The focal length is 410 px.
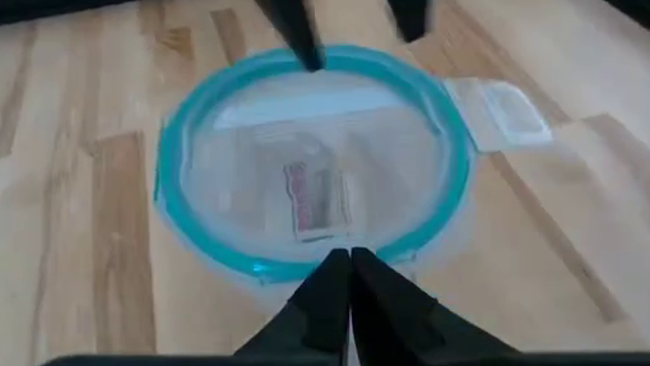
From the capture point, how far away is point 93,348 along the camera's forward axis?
0.621ft

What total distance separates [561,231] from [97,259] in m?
0.251

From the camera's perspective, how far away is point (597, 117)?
27.6cm

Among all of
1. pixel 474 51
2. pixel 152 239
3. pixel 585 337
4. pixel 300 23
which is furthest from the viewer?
pixel 474 51

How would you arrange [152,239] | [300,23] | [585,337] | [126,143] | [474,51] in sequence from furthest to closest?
[474,51]
[126,143]
[152,239]
[585,337]
[300,23]

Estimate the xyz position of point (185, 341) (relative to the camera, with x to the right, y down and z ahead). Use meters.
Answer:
(-0.066, 0.075, 0.191)

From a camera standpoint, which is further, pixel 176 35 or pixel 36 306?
pixel 176 35

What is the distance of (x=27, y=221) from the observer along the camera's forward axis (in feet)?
0.777

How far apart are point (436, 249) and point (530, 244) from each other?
5.0cm

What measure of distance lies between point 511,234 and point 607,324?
5.8 cm

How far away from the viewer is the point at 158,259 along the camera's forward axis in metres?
0.219

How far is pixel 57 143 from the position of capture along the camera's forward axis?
0.908ft

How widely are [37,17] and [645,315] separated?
50.3cm

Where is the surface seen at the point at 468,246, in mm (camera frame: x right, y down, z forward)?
(75, 34, 218)

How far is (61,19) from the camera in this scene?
37.7 cm

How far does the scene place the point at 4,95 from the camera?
12.29 inches

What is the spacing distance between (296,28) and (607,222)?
0.209 metres

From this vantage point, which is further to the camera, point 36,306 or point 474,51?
point 474,51

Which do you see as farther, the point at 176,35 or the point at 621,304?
the point at 176,35

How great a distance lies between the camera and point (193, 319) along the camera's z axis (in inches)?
7.78

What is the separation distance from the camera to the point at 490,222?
0.746 feet

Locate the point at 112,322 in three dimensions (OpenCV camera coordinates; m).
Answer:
(-0.105, 0.068, 0.197)

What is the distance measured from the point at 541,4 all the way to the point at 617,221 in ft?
0.738
